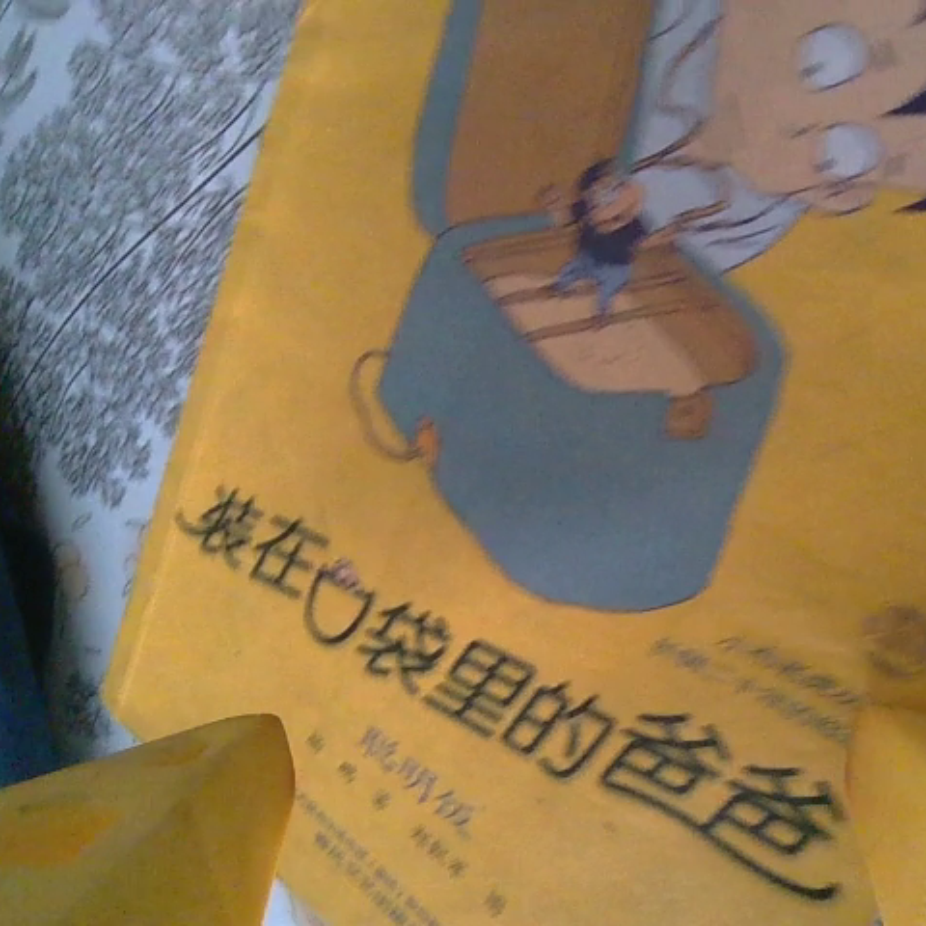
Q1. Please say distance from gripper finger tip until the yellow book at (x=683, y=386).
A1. 5.0 cm

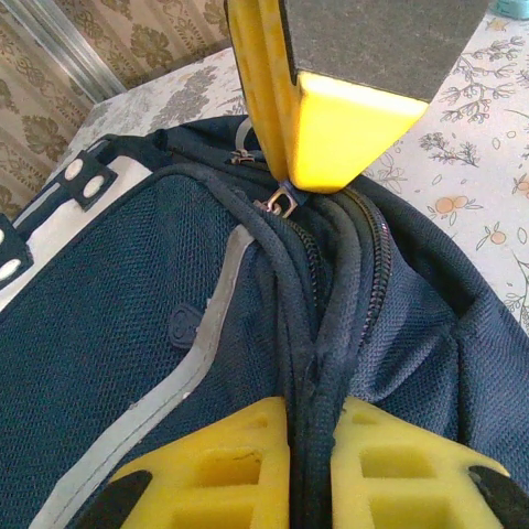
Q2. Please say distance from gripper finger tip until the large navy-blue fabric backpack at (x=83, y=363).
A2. 9.4 cm

